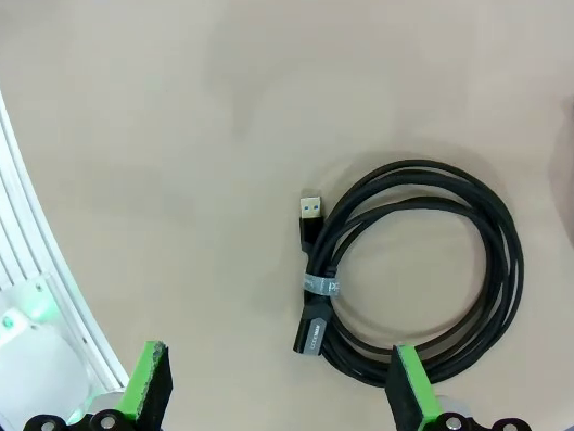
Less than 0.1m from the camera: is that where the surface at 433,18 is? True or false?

false

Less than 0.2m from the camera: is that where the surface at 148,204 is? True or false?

false

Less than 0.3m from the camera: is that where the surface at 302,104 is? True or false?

true

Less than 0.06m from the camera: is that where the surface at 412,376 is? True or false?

false

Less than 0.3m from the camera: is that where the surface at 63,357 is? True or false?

false

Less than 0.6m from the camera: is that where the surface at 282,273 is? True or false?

true

